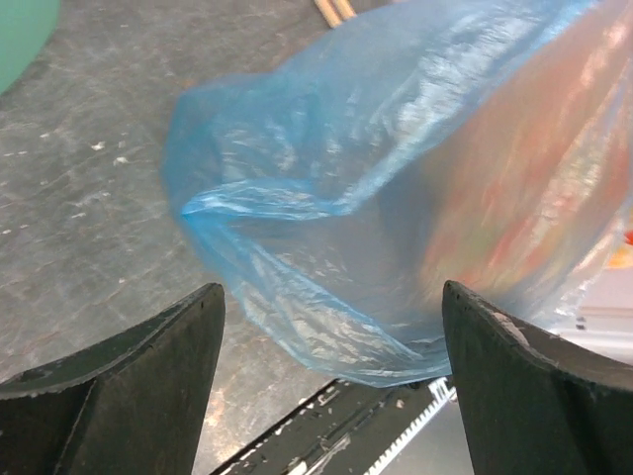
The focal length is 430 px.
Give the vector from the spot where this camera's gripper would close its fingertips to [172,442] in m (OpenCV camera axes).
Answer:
(-0.039, 0.030, -0.047)

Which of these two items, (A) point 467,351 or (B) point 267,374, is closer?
(A) point 467,351

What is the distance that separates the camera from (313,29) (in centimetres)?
66.6

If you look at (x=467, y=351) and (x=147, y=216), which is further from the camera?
(x=147, y=216)

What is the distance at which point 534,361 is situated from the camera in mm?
78

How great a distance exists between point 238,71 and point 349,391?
1.443 ft

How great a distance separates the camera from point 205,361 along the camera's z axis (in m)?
0.13

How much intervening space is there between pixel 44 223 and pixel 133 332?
0.37m

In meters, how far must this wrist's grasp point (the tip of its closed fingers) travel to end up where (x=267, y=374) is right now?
0.37

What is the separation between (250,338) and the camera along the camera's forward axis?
0.49m

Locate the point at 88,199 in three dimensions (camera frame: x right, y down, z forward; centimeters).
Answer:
(-22.5, -3.8, 43.3)

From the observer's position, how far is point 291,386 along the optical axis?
501 mm

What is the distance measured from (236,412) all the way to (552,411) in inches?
17.26

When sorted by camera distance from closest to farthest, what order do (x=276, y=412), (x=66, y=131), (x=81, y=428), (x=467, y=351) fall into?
(x=81, y=428) < (x=467, y=351) < (x=66, y=131) < (x=276, y=412)

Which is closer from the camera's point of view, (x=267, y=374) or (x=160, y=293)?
(x=160, y=293)

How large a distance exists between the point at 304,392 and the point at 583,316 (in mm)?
342

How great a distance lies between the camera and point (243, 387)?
47.0 cm

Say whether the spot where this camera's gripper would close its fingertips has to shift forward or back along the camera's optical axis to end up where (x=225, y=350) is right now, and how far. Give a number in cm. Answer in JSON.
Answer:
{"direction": "forward", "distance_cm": 32.0}

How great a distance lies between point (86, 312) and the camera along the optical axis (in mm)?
408

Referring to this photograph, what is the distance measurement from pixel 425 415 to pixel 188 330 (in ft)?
1.86

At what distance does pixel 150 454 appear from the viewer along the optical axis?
0.09 metres

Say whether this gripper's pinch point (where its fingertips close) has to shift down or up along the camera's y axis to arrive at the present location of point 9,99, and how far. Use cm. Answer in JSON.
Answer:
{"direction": "up", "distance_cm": 15.0}

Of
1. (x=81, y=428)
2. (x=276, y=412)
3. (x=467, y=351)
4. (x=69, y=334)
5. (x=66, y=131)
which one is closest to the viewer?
(x=81, y=428)

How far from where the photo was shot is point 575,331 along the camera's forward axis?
0.48m

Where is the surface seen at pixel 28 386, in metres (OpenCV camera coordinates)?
(-0.045, 0.023, 0.069)

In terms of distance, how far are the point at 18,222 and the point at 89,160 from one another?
8.8 cm

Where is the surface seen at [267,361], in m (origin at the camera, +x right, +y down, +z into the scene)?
(-0.056, 0.142, 0.493)
